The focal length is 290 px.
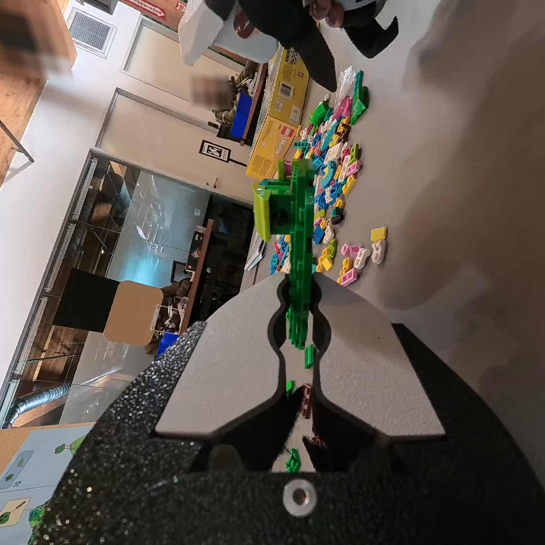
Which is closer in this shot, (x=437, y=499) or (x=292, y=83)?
(x=437, y=499)

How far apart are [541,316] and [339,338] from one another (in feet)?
0.215

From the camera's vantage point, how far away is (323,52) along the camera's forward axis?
210 mm

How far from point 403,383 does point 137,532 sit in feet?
0.203

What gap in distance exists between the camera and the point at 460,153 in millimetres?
140

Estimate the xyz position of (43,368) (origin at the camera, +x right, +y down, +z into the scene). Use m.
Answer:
(-2.559, 1.112, 3.450)

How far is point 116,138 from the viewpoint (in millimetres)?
4144

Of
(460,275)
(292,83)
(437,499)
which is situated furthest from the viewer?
(292,83)

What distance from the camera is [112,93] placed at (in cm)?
419.8

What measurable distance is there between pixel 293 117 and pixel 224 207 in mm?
3965

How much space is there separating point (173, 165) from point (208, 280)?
3.065m

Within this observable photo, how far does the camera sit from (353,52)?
1.150 ft

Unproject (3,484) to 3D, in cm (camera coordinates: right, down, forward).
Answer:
(-35.7, 28.7, 40.0)

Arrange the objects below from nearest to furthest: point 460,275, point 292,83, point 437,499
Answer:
1. point 437,499
2. point 460,275
3. point 292,83

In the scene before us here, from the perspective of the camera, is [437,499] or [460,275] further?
[460,275]

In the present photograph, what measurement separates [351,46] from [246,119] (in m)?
2.475

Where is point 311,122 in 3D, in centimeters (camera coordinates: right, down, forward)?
(5.5, -19.1, 39.1)

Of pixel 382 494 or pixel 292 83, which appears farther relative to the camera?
pixel 292 83

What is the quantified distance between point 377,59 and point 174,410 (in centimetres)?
33.2

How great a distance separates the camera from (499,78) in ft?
0.426

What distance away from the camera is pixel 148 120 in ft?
14.181

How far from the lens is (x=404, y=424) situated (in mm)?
60

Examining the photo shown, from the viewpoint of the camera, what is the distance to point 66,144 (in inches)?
154.22
